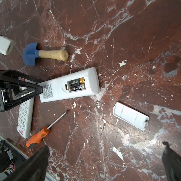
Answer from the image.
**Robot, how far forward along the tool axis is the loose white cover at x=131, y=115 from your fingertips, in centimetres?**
The loose white cover at x=131, y=115: 9.3cm.

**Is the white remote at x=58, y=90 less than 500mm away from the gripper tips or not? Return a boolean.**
true

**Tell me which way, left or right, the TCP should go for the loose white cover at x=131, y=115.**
I'd say right.

